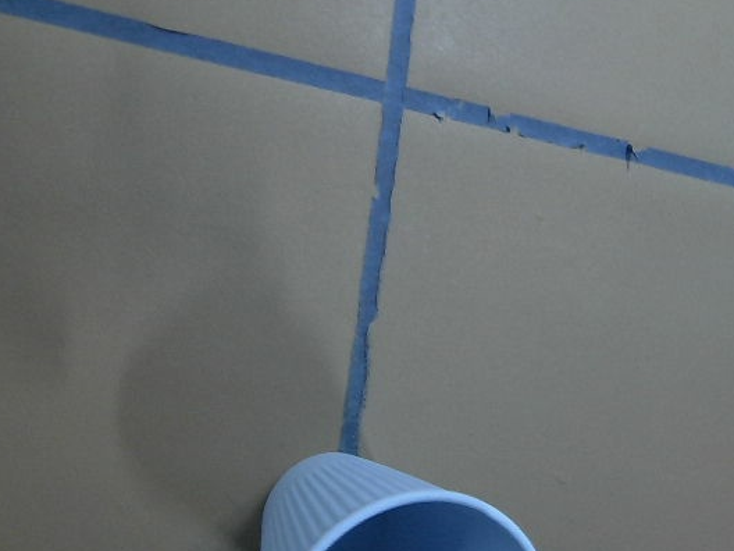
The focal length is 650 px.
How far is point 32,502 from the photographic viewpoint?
244 millimetres

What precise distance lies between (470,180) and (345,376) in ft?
0.347

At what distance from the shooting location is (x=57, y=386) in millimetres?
247

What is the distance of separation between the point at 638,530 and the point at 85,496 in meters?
0.257

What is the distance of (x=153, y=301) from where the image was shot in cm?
25.7

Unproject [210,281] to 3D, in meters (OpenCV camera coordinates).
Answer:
(-0.063, 0.003, 0.263)

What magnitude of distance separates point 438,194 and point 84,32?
157 millimetres

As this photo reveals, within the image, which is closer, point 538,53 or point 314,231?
point 314,231

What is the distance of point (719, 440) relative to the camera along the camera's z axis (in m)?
0.332

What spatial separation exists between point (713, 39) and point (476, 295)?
0.634ft

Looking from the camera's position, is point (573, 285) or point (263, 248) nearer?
point (263, 248)

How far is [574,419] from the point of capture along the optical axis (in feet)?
1.012

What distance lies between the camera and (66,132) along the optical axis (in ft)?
0.820

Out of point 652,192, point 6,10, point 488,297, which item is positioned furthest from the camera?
point 652,192

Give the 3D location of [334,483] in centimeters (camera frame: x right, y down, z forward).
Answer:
(-1.1, 6.8, 20.9)

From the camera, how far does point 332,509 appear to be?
0.598ft

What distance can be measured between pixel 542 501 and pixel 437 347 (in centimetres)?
9.2

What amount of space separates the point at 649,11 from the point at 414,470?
256 mm

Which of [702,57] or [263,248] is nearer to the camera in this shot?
[263,248]

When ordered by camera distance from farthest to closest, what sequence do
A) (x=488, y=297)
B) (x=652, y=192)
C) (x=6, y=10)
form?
(x=652, y=192) > (x=488, y=297) > (x=6, y=10)

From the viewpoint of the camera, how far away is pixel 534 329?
304 millimetres

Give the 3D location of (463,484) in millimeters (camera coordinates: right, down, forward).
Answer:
(44, 95, 292)

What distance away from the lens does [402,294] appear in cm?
28.6
